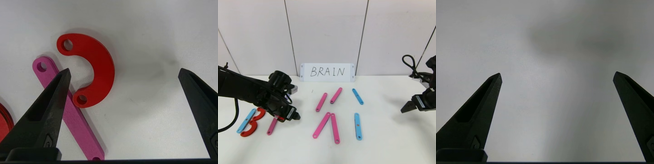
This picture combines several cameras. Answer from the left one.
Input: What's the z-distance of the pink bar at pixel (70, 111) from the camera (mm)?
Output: 145 millimetres or so.
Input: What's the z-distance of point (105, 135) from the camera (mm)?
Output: 158 millimetres or so.
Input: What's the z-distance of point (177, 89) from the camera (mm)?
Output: 136 millimetres or so.
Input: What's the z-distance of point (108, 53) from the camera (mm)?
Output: 124 millimetres or so.
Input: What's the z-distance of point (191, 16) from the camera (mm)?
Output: 116 millimetres or so.
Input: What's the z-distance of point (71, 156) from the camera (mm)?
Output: 169 millimetres or so.
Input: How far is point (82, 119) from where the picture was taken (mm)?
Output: Point (82, 119) sits about 148 millimetres away.
